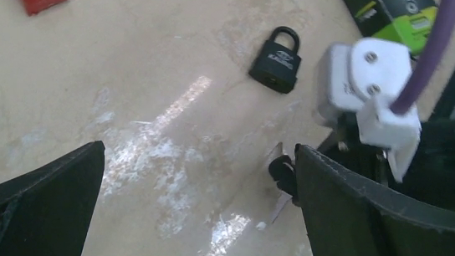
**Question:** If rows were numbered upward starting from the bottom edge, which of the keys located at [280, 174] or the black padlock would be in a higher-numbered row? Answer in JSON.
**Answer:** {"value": "the black padlock"}

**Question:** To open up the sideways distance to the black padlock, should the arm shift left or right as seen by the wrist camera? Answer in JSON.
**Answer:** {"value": "left"}

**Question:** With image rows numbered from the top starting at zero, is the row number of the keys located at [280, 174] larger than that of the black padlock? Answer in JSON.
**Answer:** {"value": "yes"}

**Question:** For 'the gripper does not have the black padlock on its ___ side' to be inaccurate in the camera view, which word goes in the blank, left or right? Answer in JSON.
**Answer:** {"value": "right"}

